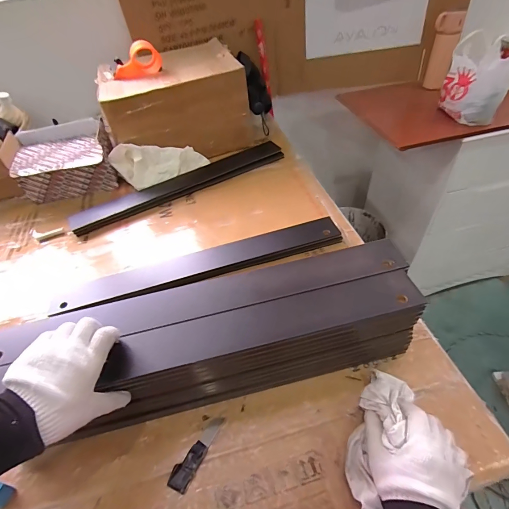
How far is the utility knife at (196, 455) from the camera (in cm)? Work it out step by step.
Opposite edges: (215, 418), (175, 490)
Physical size across the line of sight ~ 11.2 cm
Size in the image = sqrt((215 - 175)**2 + (490 - 418)**2) = 82 px
Focal length ~ 320 px
Distance from the camera = focal length * physical size / size in the image = 320 * 11.2 / 82 = 43.7 cm
